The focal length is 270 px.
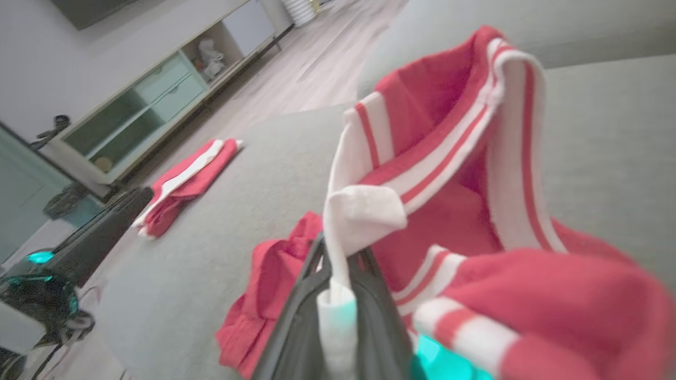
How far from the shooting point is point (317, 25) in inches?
117.60

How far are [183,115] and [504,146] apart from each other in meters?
2.354

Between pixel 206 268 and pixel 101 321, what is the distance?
8.56 inches

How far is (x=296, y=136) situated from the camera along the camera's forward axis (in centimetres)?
45.1

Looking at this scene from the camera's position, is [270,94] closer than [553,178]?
No

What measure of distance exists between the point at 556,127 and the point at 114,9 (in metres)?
2.665

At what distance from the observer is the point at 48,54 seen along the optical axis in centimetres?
165.3

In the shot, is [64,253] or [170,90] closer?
[64,253]

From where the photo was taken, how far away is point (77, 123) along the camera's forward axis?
5.026ft

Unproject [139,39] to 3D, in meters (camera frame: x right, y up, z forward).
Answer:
(-1.497, 1.134, 2.086)

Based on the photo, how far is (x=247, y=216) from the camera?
0.343 metres

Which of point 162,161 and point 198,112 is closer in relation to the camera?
point 162,161

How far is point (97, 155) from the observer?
174.8 centimetres

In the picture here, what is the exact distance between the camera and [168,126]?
6.498 ft

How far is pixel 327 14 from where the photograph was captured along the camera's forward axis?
316.8cm

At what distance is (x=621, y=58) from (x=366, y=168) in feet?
1.638

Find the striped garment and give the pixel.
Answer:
(452,159)

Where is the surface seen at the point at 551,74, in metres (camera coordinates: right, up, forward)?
(0.229, 0.124, 0.295)
